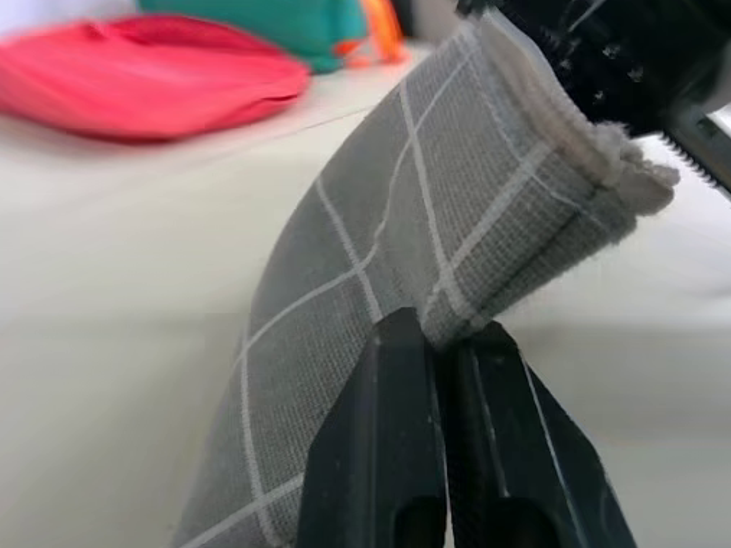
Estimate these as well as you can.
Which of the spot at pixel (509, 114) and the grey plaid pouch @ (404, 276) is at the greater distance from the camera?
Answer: grey plaid pouch @ (404, 276)
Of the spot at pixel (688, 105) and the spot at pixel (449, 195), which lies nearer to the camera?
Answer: spot at pixel (449, 195)
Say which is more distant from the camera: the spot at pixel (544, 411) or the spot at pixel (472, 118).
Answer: spot at pixel (472, 118)
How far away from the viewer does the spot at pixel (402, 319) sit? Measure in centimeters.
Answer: 7.9
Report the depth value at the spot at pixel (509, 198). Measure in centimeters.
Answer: 7.1
